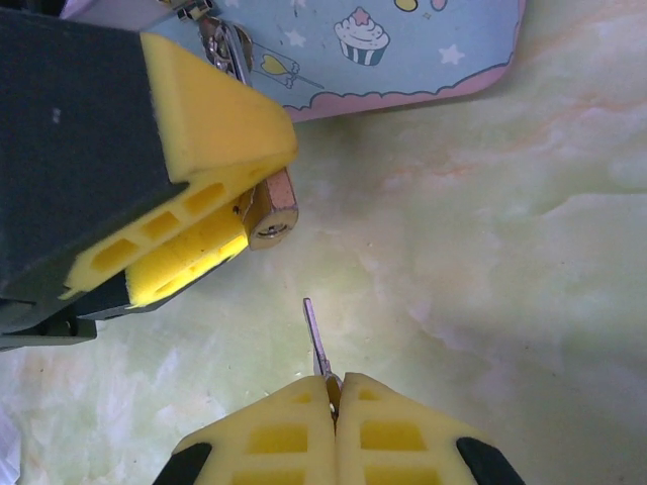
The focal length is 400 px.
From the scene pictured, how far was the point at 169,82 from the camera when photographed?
0.080m

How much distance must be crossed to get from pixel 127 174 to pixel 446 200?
3.92 inches

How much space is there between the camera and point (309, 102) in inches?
5.95

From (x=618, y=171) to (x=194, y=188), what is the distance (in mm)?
112

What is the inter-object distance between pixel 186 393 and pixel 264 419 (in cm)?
12.0

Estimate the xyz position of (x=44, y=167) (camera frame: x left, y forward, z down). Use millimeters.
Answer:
(52, 72, -14)

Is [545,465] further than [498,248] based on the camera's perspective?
No

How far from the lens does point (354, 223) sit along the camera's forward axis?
0.505 ft

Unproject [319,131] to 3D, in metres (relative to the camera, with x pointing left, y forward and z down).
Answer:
(0.003, 0.183, -0.052)

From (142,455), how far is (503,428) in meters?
0.157

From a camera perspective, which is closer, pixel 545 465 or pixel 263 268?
pixel 545 465

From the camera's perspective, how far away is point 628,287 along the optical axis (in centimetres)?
9.8

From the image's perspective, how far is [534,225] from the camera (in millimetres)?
116

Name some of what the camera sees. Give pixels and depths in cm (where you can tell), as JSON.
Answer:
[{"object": "key", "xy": [316, 338]}, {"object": "keyhole", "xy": [271, 230], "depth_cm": 11.2}]

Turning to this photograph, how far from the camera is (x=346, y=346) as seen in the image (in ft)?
0.451

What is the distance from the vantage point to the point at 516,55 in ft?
0.455

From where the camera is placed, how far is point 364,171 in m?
0.160

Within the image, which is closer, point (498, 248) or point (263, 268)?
point (498, 248)
